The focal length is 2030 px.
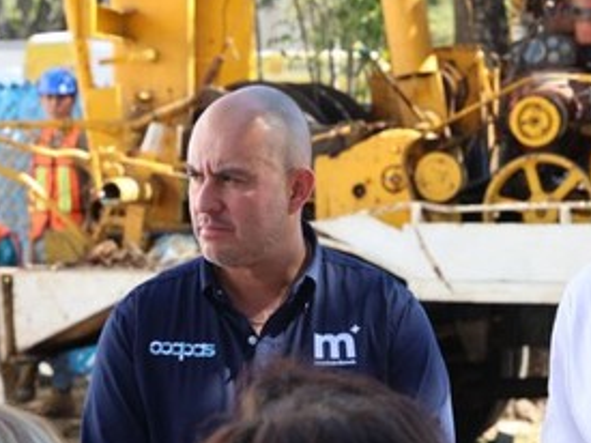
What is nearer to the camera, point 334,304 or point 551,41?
point 334,304

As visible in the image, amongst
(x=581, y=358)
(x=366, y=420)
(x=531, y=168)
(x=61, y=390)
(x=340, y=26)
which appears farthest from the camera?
(x=340, y=26)

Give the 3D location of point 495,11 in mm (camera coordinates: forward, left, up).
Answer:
(14271, -1404, 1474)

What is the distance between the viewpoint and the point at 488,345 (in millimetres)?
10344

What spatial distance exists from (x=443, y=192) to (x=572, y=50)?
3.30ft

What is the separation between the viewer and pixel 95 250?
1072 cm

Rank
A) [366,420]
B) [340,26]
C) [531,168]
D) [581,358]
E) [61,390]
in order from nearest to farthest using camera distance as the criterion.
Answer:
[366,420], [581,358], [531,168], [61,390], [340,26]

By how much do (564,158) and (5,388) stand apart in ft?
10.8

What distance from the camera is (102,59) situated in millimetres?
11036

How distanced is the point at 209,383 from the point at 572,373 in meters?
0.68

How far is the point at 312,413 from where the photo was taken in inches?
82.1

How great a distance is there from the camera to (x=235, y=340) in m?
3.77

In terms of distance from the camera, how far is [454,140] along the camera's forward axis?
33.5 feet

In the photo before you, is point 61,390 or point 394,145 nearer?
point 394,145

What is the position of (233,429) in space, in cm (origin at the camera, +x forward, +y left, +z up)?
(214, 7, -22)

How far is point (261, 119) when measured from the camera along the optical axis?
3.85m

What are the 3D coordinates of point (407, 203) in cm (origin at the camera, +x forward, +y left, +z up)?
(969, -53, 9)

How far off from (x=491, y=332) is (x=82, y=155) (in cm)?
236

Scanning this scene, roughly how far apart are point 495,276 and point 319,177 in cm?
115

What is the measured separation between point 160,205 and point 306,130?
279 inches

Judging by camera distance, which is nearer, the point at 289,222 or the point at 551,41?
the point at 289,222

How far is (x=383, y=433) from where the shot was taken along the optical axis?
2057mm

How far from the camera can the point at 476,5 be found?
46.4ft
